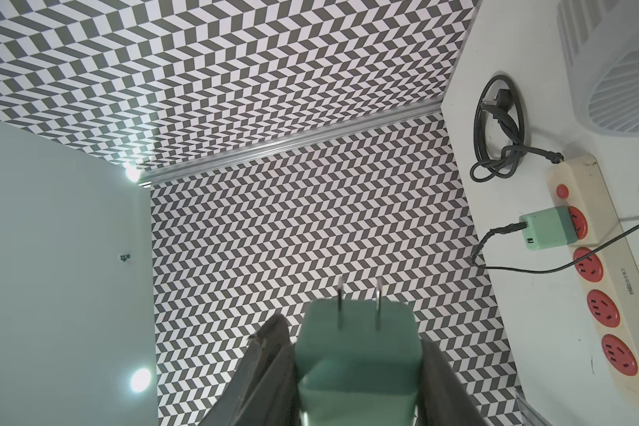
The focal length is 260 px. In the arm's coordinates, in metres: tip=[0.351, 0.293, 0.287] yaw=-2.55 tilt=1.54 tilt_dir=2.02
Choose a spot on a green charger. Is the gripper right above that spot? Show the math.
Green charger: at (354, 376)
Spot straight below the gripper: right of the picture
Error right in the picture: about -0.015 m
Error up in the picture: about 0.022 m
Picture right, in the arm's axes = (cos(yaw), sin(yaw)) = (cos(-2.55), sin(-2.55)) = (-0.830, -0.558)
Picture up, in the arm's axes = (-sin(yaw), cos(yaw)) = (0.558, -0.830)
Move = error right * picture right + error up * picture up = -0.015 * (-0.830, -0.558) + 0.022 * (0.558, -0.830) = (0.025, -0.010) m
New position = tip + move = (0.351, 0.293) + (0.025, -0.010) = (0.376, 0.283) m
Length of the move = sqrt(0.025^2 + (-0.010)^2) = 0.027 m
Lined up (within 0.02 m)? 0.027 >= 0.02, so no
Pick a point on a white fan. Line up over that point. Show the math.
White fan: at (636, 40)
Spot straight below the gripper: right of the picture
Error right in the picture: about -0.078 m
Error up in the picture: about -0.052 m
Picture right, in the arm's axes = (cos(yaw), sin(yaw)) = (cos(-2.55), sin(-2.55)) = (-0.830, -0.558)
Picture up, in the arm's axes = (-sin(yaw), cos(yaw)) = (0.558, -0.830)
Move = error right * picture right + error up * picture up = -0.078 * (-0.830, -0.558) + (-0.052) * (0.558, -0.830) = (0.036, 0.087) m
New position = tip + move = (0.351, 0.293) + (0.036, 0.087) = (0.387, 0.380) m
Length of the move = sqrt(0.036^2 + 0.087^2) = 0.094 m
Lined up before moving (within 0.02 m)? 0.094 >= 0.02, so no
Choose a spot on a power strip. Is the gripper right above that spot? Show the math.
Power strip: at (628, 282)
Spot straight below the gripper: right of the picture
Error right in the picture: about 0.126 m, ignoring height (the point only appears left of the landing spot because of the viewpoint)
Error up in the picture: about -0.147 m
Picture right, in the arm's axes = (cos(yaw), sin(yaw)) = (cos(-2.55), sin(-2.55)) = (-0.830, -0.558)
Picture up, in the arm's axes = (-sin(yaw), cos(yaw)) = (0.558, -0.830)
Move = error right * picture right + error up * picture up = 0.126 * (-0.830, -0.558) + (-0.147) * (0.558, -0.830) = (-0.187, 0.052) m
New position = tip + move = (0.351, 0.293) + (-0.187, 0.052) = (0.164, 0.345) m
Length of the move = sqrt((-0.187)^2 + 0.052^2) = 0.194 m
Lined up (within 0.02 m)? 0.194 >= 0.02, so no
